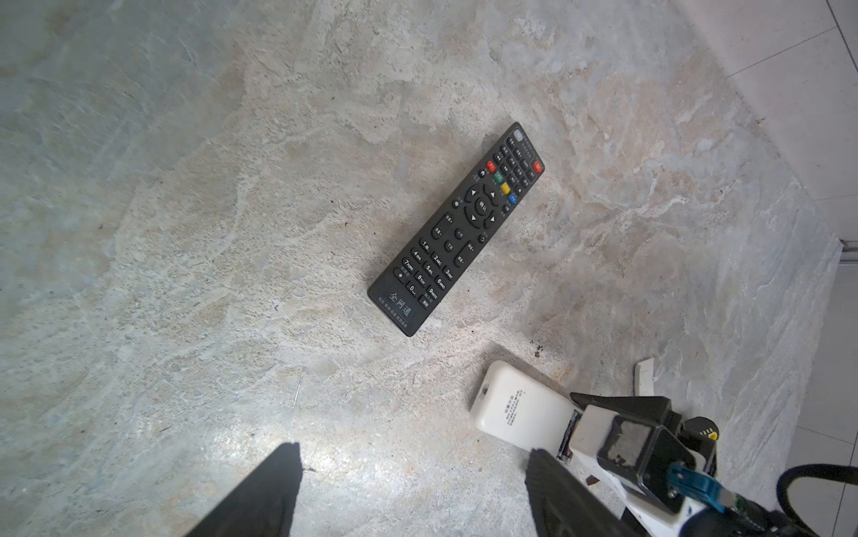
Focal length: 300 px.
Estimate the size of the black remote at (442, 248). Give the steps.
Physical size ≈ 17.3 cm
Endpoints: (387, 315), (531, 143)
Apparent size = √((531 − 387)² + (315 − 143)²) = 224 px
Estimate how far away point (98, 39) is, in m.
0.156
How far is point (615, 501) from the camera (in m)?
0.337
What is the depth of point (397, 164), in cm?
21.8
